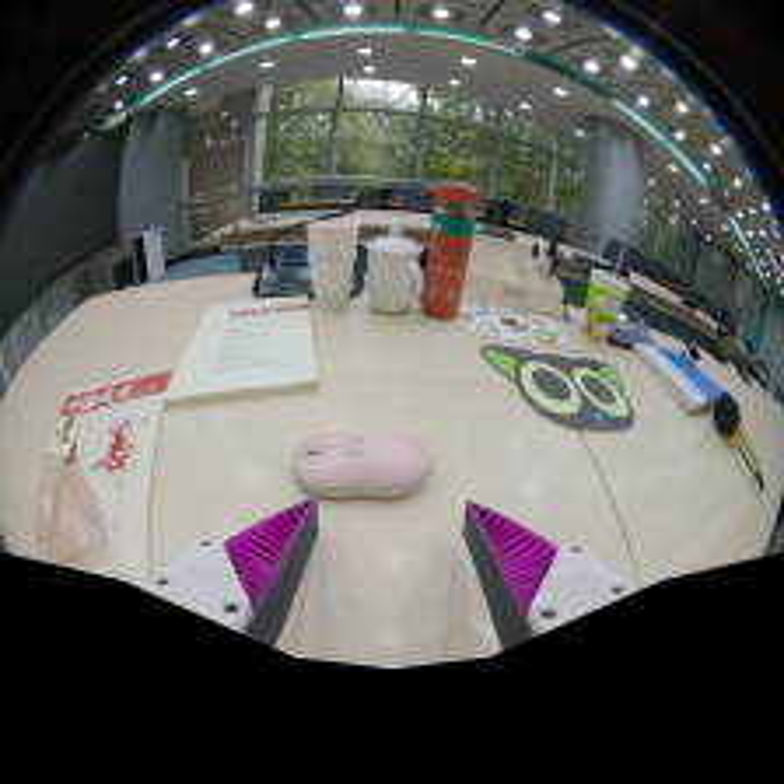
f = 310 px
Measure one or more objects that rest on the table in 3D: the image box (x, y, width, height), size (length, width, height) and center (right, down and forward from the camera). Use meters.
cat face mouse pad: [290, 427, 144, 70], [0.101, 0.050, 0.030], [-0.023, 0.055, 0.226] m

